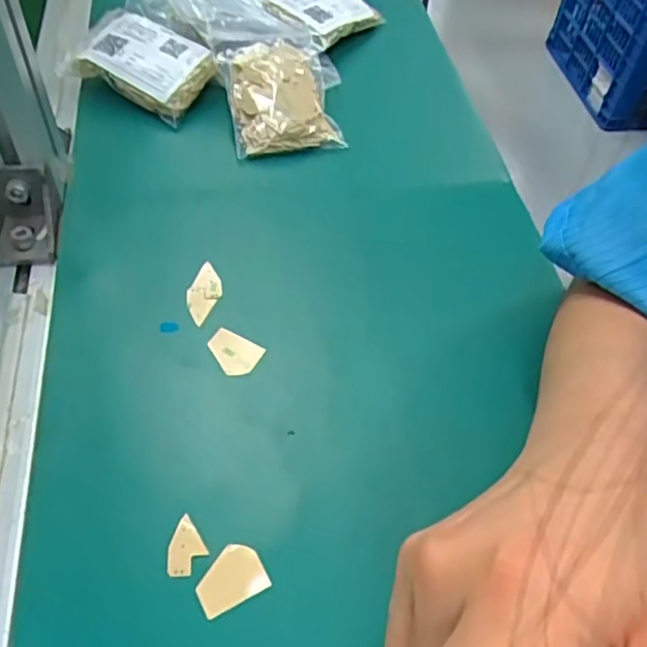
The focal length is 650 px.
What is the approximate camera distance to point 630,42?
4.477 feet

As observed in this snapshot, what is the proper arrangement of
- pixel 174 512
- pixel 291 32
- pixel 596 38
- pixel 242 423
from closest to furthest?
pixel 174 512 → pixel 242 423 → pixel 291 32 → pixel 596 38

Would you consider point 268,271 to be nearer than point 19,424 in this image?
No

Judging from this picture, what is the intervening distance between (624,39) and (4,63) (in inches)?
55.26

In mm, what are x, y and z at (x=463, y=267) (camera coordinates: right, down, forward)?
(88, -35, 407)

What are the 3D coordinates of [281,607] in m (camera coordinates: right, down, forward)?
(-0.018, 0.121, 0.278)

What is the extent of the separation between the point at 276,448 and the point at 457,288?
15.6cm

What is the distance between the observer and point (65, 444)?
12.39 inches

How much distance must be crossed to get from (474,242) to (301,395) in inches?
6.27

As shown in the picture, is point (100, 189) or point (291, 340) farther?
point (100, 189)

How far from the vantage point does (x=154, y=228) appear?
414 mm

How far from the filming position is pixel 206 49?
469 millimetres

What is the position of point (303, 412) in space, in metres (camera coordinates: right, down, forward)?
(-0.010, 0.046, 0.337)

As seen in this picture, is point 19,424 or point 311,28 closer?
point 19,424

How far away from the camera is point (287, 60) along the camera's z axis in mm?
470

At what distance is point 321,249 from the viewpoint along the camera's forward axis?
403 mm

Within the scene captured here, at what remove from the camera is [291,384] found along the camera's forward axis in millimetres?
346

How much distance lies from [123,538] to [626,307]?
23.8 centimetres

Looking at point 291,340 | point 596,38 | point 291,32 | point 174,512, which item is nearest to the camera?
point 174,512

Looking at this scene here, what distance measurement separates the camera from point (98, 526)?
11.51 inches

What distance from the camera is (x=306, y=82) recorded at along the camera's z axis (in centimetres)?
47.0

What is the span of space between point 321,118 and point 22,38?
0.648 feet

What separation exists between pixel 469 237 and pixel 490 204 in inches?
1.33
